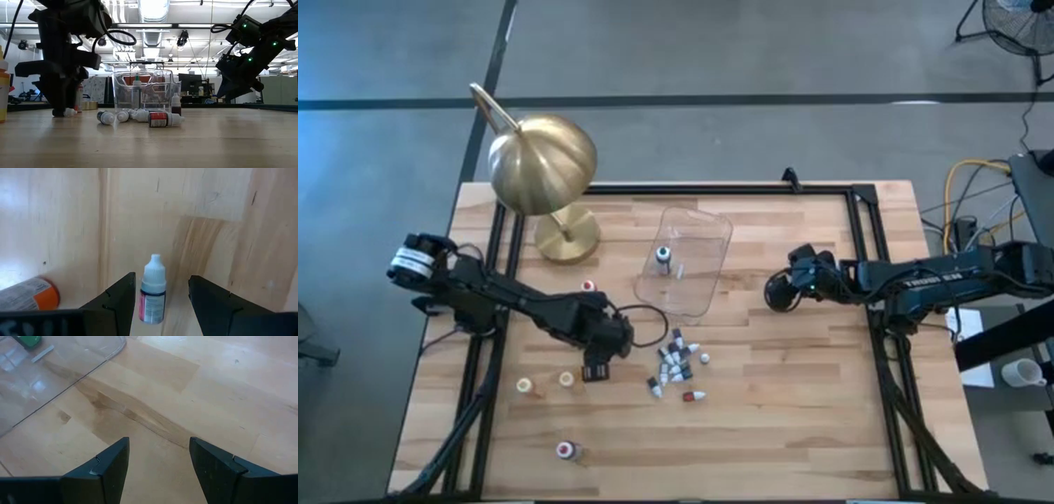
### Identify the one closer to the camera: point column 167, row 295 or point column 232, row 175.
Point column 232, row 175

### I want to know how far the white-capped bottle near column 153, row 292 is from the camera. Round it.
0.10m

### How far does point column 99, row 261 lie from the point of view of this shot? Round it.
0.12m

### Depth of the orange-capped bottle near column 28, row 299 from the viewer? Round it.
0.10m

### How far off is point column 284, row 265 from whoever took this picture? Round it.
0.11m

